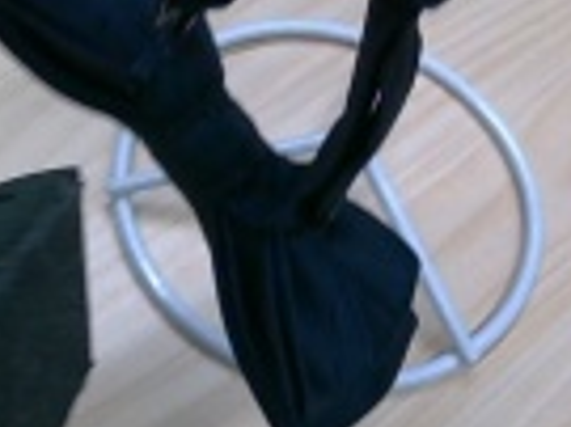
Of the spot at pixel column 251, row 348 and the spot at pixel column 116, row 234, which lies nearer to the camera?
The spot at pixel column 251, row 348.
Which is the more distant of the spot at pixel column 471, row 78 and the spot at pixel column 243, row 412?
The spot at pixel column 471, row 78.
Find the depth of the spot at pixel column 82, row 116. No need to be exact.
Approximately 294 mm.
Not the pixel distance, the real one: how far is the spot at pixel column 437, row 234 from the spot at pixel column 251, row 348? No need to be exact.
Approximately 134 mm.
